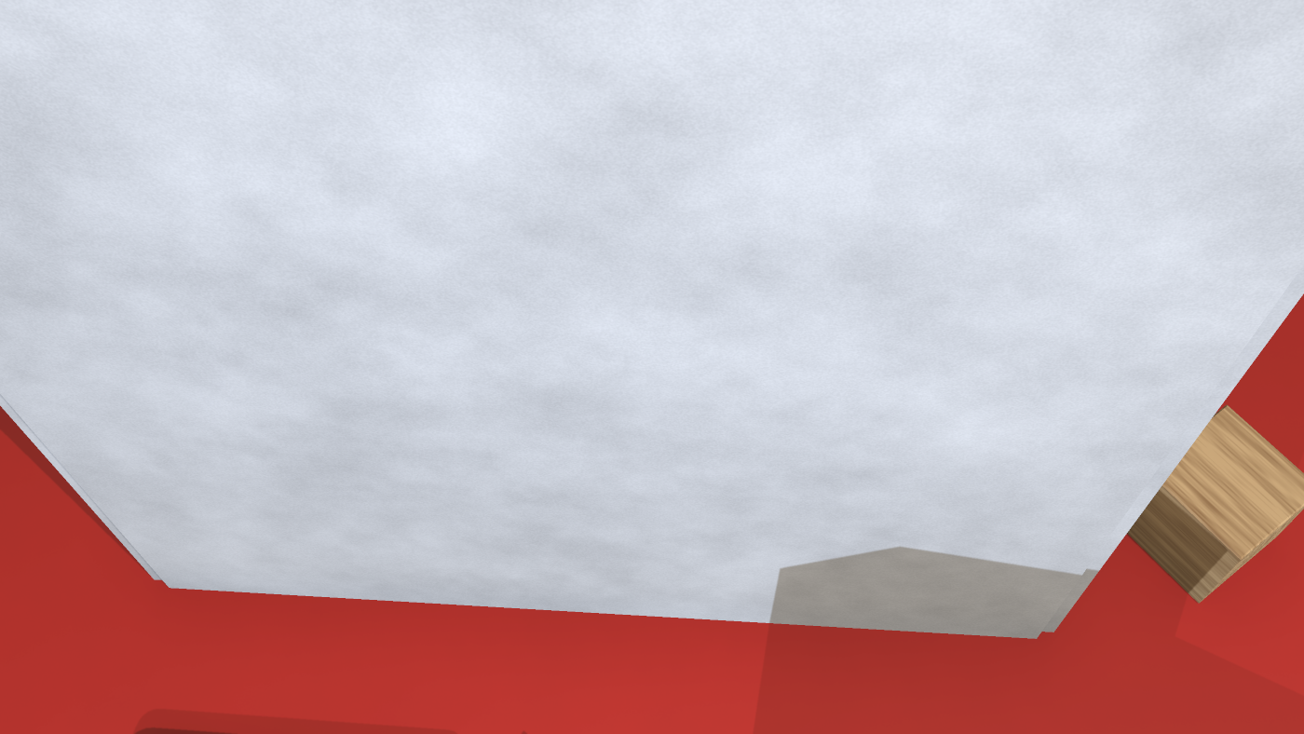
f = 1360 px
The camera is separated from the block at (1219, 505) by 0.573 metres.
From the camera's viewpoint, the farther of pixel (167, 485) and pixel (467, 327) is pixel (167, 485).
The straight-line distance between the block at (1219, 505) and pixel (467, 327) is 0.348 metres.
